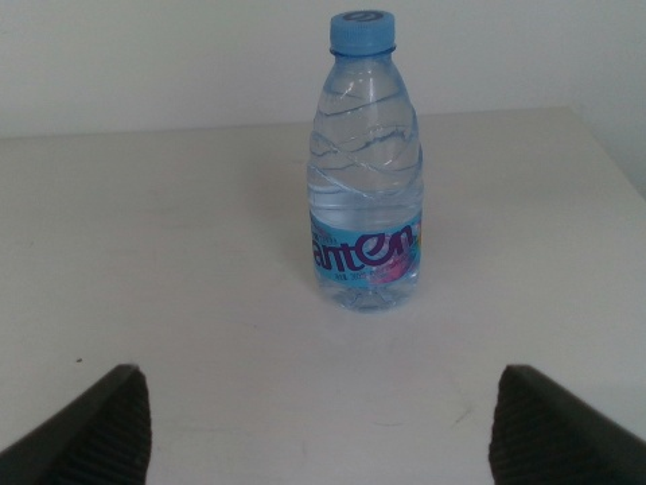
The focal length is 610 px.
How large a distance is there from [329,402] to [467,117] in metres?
0.386

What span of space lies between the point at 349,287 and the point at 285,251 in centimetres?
8.6

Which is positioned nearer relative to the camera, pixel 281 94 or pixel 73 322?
pixel 73 322

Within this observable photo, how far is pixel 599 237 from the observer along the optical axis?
0.424 m

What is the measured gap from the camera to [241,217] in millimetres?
475

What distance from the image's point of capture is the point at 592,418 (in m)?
0.095

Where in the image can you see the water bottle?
(364, 175)

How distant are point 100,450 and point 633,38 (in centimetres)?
62.0

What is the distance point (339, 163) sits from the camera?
0.315 meters

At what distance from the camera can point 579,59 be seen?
23.16 inches

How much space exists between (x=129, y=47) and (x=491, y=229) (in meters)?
0.387

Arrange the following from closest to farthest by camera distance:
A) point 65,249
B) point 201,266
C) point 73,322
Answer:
1. point 73,322
2. point 201,266
3. point 65,249

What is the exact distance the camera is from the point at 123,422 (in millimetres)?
100

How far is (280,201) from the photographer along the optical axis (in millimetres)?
492

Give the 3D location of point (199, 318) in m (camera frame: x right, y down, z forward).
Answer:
(-0.076, 0.047, 0.375)

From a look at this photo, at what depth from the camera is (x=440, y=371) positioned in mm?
329

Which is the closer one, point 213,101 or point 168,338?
point 168,338

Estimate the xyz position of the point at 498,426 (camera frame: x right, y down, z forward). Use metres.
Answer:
(0.033, 0.034, 0.116)
